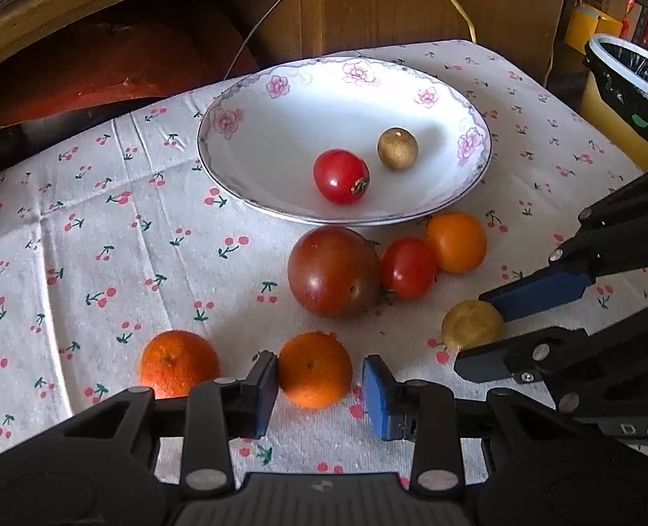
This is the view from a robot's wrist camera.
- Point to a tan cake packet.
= not in frame
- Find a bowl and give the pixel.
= (469, 116)
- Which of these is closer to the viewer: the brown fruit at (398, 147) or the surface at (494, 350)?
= surface at (494, 350)
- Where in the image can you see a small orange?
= (315, 368)
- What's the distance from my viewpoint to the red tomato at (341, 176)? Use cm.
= 20.8
